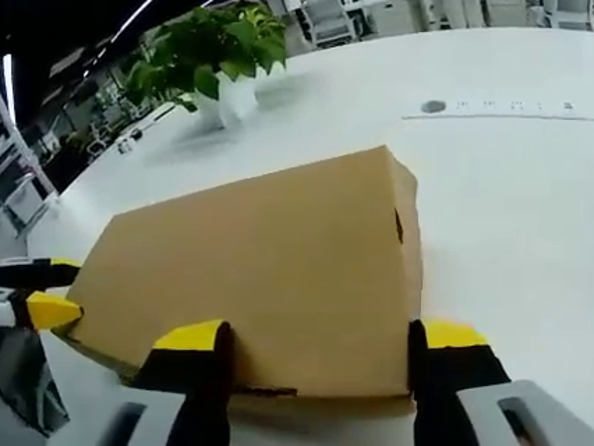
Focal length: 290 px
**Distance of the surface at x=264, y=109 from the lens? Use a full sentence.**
As far as I can tell, the surface at x=264, y=109 is 64.3 cm from the camera.

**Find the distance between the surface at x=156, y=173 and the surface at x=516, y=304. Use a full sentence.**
From the surface at x=156, y=173 to the surface at x=516, y=304 it is 69.8 cm.

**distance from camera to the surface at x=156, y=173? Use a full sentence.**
The range from the camera to the surface at x=156, y=173 is 63.2 cm.

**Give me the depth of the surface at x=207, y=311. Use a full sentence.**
The depth of the surface at x=207, y=311 is 13.6 cm.

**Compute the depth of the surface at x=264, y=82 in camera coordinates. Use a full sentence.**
As far as I can tell, the surface at x=264, y=82 is 85.4 cm from the camera.

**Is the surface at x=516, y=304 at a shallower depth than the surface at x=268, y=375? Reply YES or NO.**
NO

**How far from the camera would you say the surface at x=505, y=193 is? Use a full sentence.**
The estimated depth of the surface at x=505, y=193 from the camera is 22.3 cm.

